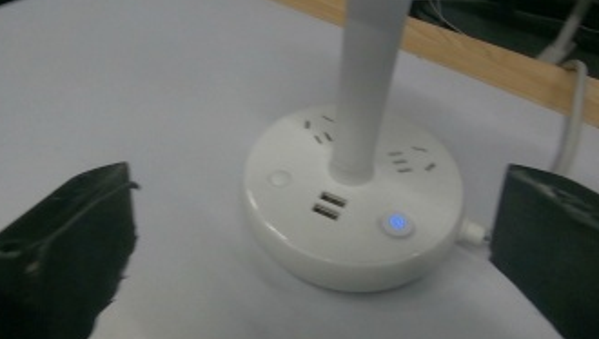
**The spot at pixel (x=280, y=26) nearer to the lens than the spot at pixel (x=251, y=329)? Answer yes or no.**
No.

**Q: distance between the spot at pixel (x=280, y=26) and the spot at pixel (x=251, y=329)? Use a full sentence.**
The actual distance between the spot at pixel (x=280, y=26) and the spot at pixel (x=251, y=329) is close to 11.3 inches.

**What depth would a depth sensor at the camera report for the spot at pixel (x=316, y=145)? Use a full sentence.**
Looking through the camera, the spot at pixel (x=316, y=145) is about 8.8 inches away.

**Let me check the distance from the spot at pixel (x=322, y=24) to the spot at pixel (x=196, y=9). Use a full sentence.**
The spot at pixel (x=322, y=24) and the spot at pixel (x=196, y=9) sit about 5.2 inches from each other.

